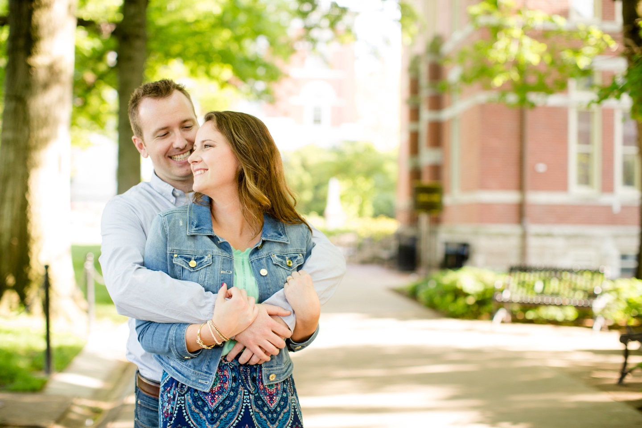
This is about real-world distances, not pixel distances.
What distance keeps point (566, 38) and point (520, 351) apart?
5.85 metres

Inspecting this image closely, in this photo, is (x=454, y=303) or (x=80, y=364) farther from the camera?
(x=454, y=303)

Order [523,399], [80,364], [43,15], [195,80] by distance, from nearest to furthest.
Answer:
[523,399] < [80,364] < [43,15] < [195,80]

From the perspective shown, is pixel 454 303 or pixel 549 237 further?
pixel 549 237

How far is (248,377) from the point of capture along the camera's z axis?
2088 mm

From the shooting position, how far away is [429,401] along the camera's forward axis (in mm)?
5320

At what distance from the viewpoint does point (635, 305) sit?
28.4 feet

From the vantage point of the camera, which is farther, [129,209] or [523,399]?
[523,399]

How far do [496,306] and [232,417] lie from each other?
7876 mm

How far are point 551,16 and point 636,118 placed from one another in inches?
164

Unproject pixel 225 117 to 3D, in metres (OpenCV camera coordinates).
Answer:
(-0.34, -0.35, 2.12)

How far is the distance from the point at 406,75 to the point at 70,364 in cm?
1838

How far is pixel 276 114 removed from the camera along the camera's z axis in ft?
157

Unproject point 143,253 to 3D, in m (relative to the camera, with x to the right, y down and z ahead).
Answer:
(-0.64, 0.14, 2.16)

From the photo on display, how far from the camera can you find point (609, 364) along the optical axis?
6684mm

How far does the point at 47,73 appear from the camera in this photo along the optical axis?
782 centimetres

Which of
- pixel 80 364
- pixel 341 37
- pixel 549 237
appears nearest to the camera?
pixel 80 364

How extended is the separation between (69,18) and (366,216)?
98.2 ft

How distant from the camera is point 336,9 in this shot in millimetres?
12383

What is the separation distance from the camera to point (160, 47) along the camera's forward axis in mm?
14016

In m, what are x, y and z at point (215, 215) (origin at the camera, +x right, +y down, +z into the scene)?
(-0.40, 0.01, 2.24)

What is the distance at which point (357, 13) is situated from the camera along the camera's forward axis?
1273cm

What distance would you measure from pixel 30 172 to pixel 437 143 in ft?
46.7
